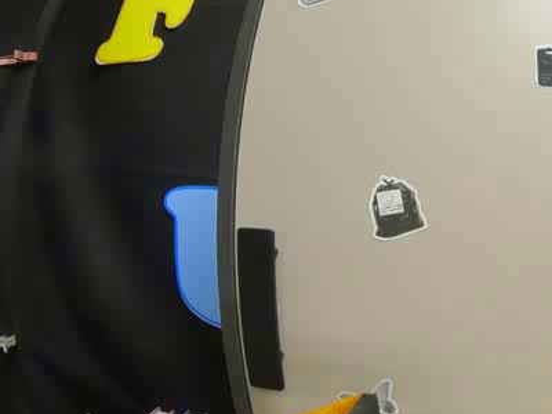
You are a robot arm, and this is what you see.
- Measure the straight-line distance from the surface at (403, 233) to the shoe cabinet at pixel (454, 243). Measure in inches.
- Roughly 1.5 in.
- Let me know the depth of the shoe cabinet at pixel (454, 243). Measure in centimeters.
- Roughly 30.4 cm.
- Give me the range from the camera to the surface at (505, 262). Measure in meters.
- 0.290 m or so.
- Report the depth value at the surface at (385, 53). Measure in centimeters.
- 32.1 cm.
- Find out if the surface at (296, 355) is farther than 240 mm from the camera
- yes
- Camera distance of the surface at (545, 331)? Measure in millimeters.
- Approximately 280 mm.
